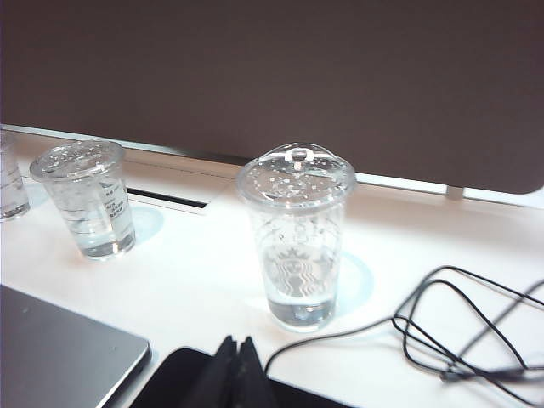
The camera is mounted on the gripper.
1. In millimetres, what are the coordinates of the cup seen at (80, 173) in a camera-aligned frame (x right, y down, z forward) whose origin is the gripper's fingertip point?
[-192, -67, 302]
2. What move, in millimetres along the camera axes (x right, y down, z forward), would bring the gripper's fingertips exactly to the laptop?
[-166, 94, 225]
